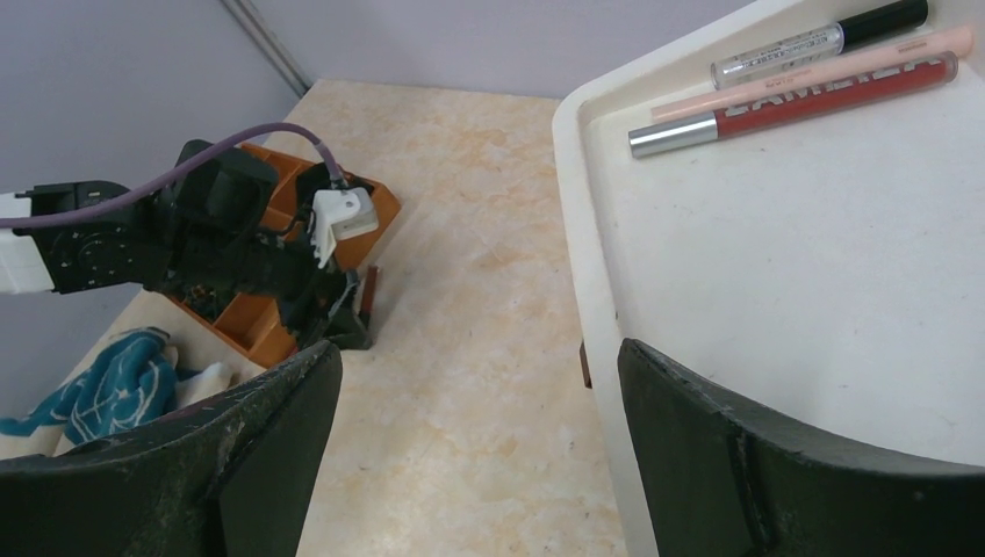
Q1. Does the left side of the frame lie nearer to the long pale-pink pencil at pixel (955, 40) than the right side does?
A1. no

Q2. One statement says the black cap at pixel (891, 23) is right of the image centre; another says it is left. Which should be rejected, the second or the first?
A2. the second

